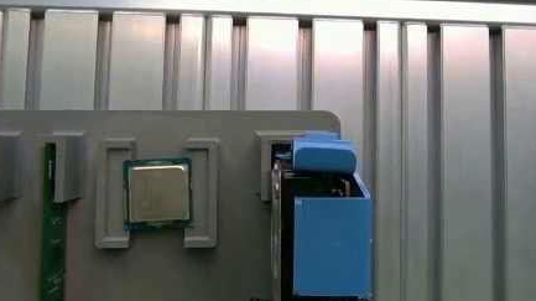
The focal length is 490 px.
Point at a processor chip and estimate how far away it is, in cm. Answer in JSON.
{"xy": [159, 193], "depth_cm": 26.1}
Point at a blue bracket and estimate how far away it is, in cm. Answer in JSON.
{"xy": [329, 237], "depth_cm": 12.1}
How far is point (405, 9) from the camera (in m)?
0.300
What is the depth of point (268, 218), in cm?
27.6
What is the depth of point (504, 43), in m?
0.303
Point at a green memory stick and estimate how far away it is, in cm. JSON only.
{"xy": [47, 263], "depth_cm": 24.7}
